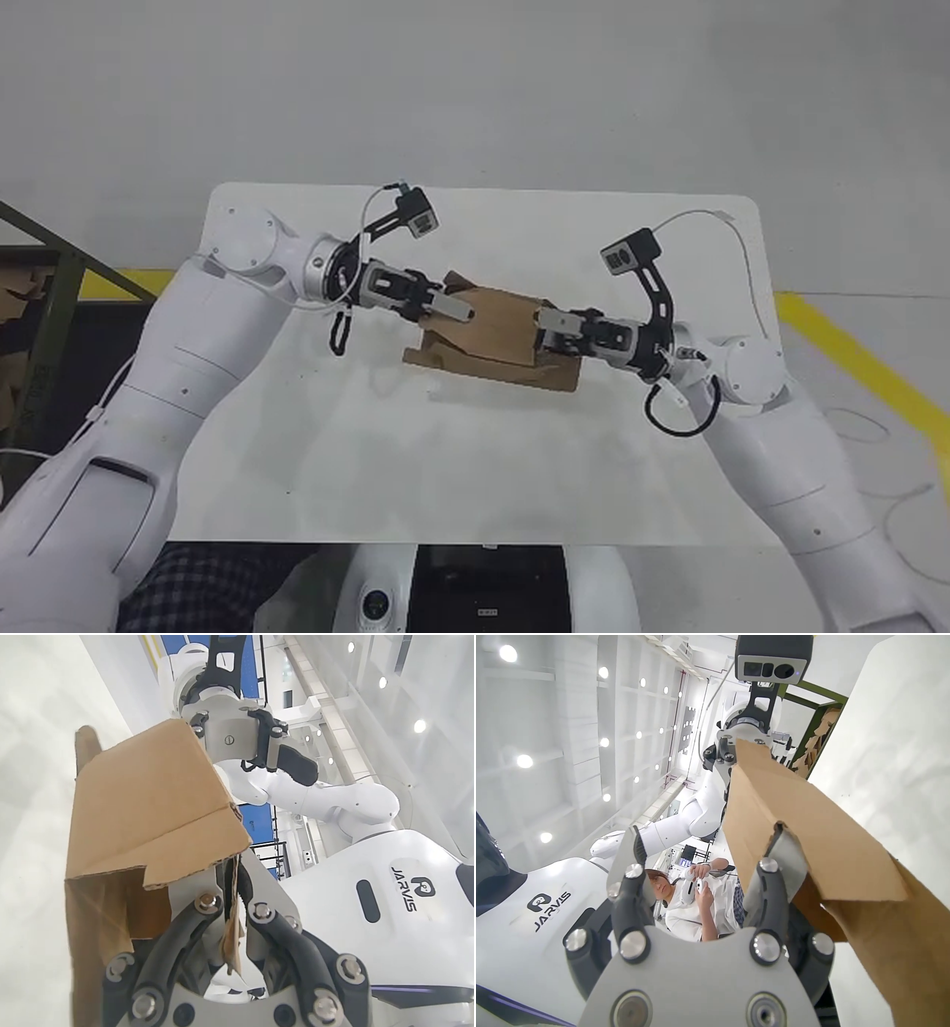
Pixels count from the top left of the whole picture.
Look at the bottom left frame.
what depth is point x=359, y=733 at I'd estimate 5.43 m.
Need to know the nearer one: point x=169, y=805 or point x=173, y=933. That would be point x=173, y=933.
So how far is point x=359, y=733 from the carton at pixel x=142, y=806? Close to 6.40 m.
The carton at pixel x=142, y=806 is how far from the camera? 0.12 m.
